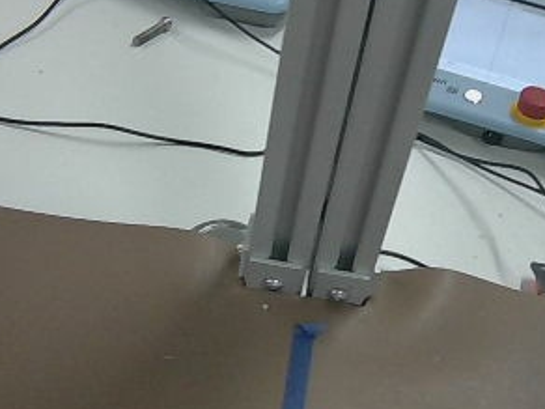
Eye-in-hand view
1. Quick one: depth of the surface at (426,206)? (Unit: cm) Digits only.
65.7
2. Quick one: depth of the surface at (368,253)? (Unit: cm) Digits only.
41.3
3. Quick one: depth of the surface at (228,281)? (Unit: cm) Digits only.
44.2
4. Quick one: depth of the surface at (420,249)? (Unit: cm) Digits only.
62.6
